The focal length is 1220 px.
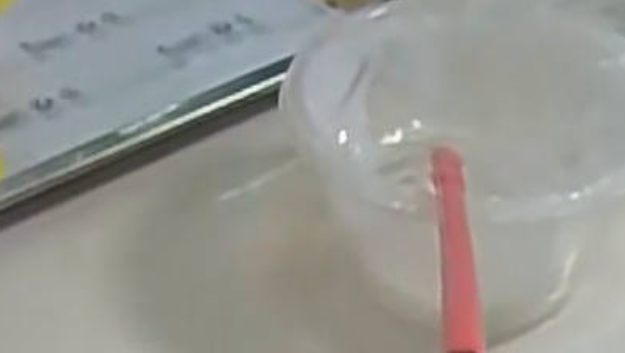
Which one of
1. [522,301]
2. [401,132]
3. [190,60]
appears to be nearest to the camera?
[522,301]

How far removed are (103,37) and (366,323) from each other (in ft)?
0.68

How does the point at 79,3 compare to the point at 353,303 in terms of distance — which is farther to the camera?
the point at 79,3

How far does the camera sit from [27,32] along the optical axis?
513 mm

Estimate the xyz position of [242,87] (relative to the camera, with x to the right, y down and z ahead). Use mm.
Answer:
(-25, -32, 443)

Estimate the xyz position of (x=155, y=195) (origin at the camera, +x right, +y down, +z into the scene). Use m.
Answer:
(-0.057, 0.007, 0.443)

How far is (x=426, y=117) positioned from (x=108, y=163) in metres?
0.11

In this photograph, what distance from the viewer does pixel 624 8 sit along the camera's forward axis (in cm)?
49.0

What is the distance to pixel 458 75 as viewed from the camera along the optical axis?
1.375ft

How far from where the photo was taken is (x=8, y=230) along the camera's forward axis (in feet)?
1.36

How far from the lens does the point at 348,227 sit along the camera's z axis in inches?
15.12

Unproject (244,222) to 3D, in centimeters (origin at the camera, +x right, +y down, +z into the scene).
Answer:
(-2.5, 1.7, 44.0)

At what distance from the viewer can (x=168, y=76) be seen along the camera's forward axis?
488 millimetres

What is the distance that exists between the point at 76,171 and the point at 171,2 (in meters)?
0.14

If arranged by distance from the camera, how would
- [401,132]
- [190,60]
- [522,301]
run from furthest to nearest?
[190,60] → [401,132] → [522,301]

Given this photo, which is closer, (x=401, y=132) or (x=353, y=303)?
(x=353, y=303)

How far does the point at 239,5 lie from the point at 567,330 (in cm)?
21.1

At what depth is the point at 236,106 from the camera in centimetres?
44.9

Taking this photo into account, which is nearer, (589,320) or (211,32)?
(589,320)

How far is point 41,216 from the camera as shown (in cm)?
42.2

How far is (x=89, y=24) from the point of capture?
0.52 m

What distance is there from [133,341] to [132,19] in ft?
0.59

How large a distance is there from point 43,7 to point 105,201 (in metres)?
0.14
